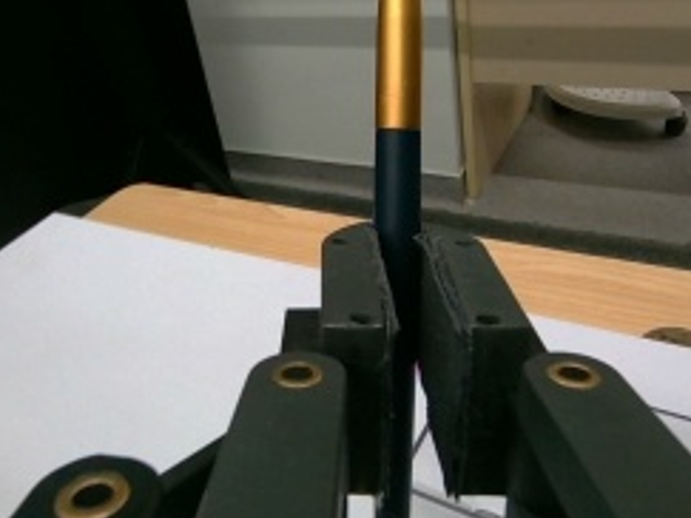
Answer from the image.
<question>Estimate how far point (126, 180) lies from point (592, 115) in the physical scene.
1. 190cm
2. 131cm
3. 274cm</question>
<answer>2</answer>
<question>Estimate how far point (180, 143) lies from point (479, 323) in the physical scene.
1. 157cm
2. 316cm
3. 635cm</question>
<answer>1</answer>
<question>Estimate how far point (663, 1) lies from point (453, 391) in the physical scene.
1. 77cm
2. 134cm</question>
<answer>2</answer>
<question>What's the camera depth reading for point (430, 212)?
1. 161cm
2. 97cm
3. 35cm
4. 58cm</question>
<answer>1</answer>
